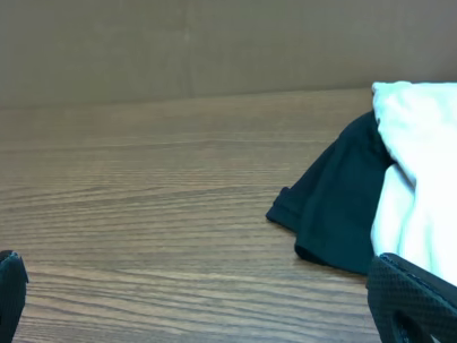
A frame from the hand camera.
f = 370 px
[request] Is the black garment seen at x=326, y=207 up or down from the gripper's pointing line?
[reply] down
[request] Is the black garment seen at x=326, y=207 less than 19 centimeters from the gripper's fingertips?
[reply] no
